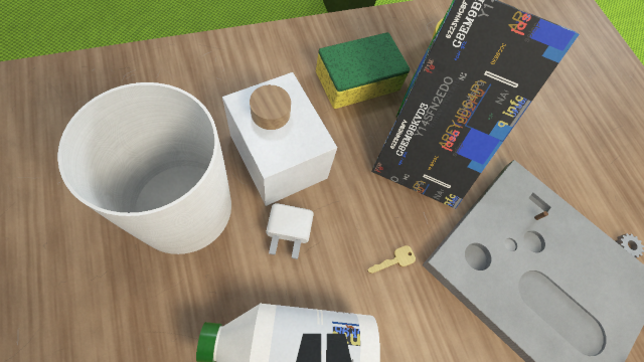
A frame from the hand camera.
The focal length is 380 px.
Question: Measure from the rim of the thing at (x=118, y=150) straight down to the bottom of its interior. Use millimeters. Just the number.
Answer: 132

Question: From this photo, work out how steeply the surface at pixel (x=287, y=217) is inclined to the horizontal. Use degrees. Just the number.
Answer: 0

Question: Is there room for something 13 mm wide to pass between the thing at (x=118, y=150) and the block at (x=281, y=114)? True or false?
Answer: true

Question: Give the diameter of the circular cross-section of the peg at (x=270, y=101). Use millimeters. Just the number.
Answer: 37

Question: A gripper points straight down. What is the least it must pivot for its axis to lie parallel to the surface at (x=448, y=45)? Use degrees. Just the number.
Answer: 31

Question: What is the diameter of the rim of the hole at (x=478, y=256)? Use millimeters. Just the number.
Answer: 28

